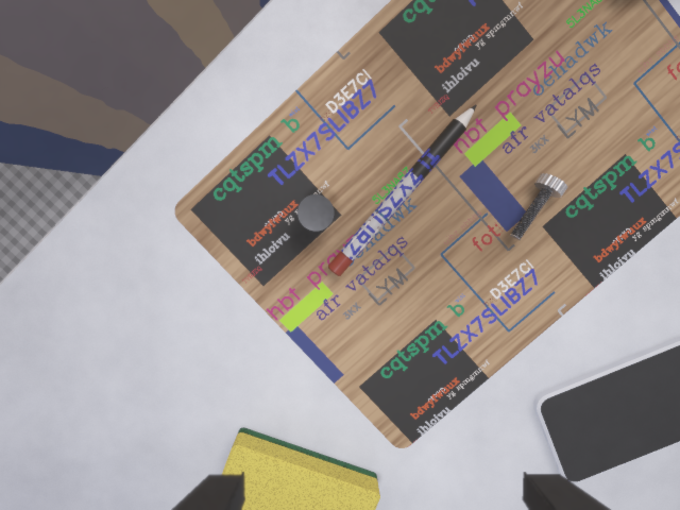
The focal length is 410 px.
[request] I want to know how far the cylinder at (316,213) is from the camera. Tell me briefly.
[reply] I'd say 10.2 inches.
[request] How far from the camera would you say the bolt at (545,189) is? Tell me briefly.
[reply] Looks like 10.9 inches.
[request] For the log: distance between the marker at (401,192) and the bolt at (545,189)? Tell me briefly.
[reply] Around 3.8 inches.
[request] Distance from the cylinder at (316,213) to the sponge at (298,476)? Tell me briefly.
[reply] Estimated: 7.1 inches.
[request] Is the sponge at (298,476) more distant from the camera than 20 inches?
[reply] No
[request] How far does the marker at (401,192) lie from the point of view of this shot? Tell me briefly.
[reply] Somewhere near 10.8 inches.
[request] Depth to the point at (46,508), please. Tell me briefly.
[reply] Somewhere near 12.2 inches.
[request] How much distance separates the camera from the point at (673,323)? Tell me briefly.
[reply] About 11.9 inches.
